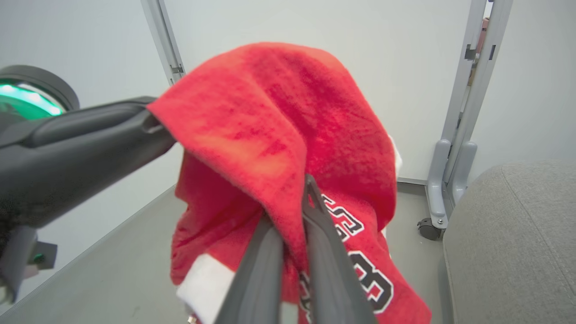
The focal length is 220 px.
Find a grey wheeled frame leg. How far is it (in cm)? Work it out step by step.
Location: (437, 222)
Edge pixels: (429, 238), (449, 141)
Size in the image = √((449 − 429)² + (238 − 141)²) = 99 px
Physical size ≈ 29.4 cm
Distance from the camera = focal length × physical size / size in the image = 220 × 29.4 / 99 = 65.3 cm
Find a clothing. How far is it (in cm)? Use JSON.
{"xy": [267, 114], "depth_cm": 8.9}
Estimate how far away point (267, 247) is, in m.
0.07
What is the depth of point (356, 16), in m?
0.59
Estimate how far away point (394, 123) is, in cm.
69.7
